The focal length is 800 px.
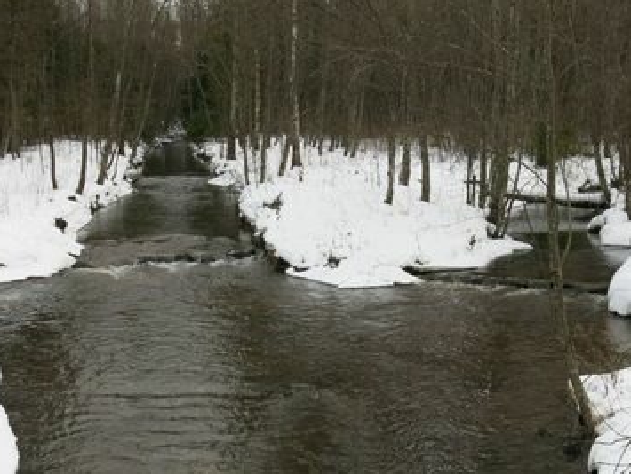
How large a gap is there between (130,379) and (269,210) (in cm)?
1249

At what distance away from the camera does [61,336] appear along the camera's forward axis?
12.4m

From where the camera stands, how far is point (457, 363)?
1112cm

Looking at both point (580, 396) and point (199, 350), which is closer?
point (580, 396)

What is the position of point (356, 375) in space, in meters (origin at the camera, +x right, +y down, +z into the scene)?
(0.55, 1.85, 10.63)

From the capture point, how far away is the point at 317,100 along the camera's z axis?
4427 centimetres

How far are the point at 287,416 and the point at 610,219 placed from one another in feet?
53.8

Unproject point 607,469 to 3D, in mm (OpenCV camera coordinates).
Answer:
(2550, 2037, 6835)

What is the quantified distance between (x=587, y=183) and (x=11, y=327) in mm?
22127

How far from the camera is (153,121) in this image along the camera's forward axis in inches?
2311

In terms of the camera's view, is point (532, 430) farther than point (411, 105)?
No

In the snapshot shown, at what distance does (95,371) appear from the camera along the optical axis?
10710mm

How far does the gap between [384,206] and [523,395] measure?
11716mm

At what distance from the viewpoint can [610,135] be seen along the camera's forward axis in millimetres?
23588

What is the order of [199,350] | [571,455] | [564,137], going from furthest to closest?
[564,137]
[199,350]
[571,455]

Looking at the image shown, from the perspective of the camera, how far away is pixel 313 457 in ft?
26.8

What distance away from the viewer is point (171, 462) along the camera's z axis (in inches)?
316

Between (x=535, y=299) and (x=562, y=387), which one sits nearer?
(x=562, y=387)

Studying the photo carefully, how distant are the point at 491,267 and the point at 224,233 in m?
7.99

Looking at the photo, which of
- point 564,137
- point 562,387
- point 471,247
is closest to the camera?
point 562,387

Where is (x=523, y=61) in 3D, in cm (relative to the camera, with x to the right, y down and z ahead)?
(220, -185, 844)

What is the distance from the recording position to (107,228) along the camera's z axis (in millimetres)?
23416

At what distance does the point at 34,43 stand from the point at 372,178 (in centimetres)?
1659
